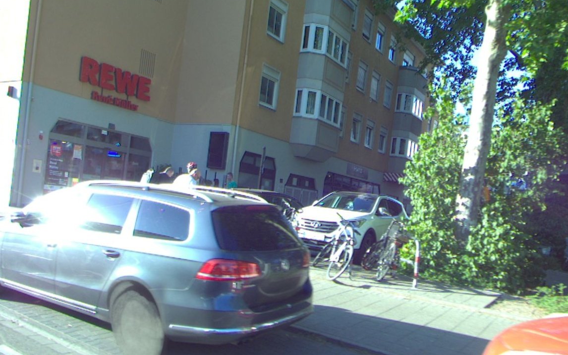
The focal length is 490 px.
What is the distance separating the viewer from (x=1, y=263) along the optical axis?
17.8 feet

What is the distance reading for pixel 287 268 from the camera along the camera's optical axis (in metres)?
4.40

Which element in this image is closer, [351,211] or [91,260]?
[91,260]

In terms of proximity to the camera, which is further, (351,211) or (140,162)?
(140,162)

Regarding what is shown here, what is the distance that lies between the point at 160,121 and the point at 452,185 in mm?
12893

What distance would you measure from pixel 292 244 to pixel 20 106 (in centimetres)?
1312

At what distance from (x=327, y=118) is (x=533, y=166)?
44.4 ft

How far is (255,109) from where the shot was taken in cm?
1966

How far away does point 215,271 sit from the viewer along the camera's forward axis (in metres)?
3.95

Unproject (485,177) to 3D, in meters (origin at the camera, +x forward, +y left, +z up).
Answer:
(10.00, -4.04, -0.01)

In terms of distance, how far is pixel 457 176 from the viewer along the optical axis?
10.9 m

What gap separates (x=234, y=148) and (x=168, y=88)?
381 centimetres

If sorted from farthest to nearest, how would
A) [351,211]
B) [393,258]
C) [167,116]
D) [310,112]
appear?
[310,112]
[167,116]
[351,211]
[393,258]

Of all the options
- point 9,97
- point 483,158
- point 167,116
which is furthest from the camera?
point 167,116

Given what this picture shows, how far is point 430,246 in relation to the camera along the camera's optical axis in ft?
31.2

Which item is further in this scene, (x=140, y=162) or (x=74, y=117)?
(x=140, y=162)

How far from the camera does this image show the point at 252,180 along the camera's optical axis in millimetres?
19949

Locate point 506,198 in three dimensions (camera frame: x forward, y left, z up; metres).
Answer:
(11.57, -5.17, -0.48)

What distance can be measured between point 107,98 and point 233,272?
14792 millimetres

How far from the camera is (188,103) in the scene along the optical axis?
19.8 m

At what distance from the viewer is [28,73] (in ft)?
48.5

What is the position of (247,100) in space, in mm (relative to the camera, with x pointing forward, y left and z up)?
(19174, 1451, 2864)

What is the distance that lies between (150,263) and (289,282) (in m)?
1.29
